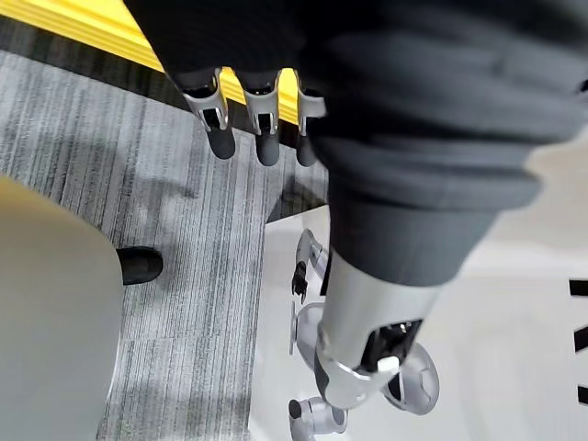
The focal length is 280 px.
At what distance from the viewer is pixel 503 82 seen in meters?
0.047

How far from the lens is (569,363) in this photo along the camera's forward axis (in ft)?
0.539

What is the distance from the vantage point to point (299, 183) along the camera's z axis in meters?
0.711

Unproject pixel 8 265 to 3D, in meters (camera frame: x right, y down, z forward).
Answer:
(-0.152, 0.020, 0.140)

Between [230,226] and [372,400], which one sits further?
[230,226]

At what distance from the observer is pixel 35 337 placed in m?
0.146

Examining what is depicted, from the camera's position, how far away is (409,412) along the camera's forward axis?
249mm

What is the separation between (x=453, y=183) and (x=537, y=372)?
0.197 m

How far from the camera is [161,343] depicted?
52.2cm

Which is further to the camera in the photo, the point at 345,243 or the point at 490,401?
the point at 490,401

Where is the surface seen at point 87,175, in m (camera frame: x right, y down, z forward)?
(-0.389, -0.095, 0.497)

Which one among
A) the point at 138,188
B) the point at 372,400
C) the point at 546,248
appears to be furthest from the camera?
the point at 138,188

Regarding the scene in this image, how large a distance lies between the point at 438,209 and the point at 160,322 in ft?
1.911

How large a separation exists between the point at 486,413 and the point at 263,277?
1.543 feet

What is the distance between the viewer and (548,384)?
0.561ft

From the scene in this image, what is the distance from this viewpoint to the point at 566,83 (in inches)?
1.86

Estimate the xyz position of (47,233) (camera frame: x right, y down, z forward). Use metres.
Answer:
(-0.162, 0.004, 0.173)

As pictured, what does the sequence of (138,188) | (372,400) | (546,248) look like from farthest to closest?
(138,188)
(372,400)
(546,248)

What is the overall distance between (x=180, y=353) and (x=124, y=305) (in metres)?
0.138

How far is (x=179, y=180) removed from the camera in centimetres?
57.2

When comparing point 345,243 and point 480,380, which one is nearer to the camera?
point 345,243

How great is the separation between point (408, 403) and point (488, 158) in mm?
268

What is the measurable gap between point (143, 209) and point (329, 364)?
0.536m
